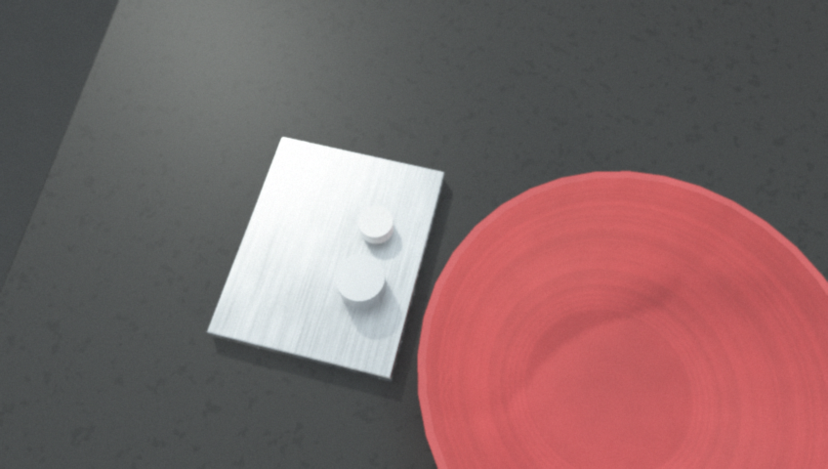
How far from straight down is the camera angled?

23 degrees.

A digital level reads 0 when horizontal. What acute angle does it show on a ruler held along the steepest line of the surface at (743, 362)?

44 degrees.

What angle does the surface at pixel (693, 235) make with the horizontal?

59 degrees.

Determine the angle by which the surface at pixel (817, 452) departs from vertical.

31 degrees.

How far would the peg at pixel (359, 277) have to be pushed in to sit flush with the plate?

1.4 cm.

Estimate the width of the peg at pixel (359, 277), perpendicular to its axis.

2.2 cm.

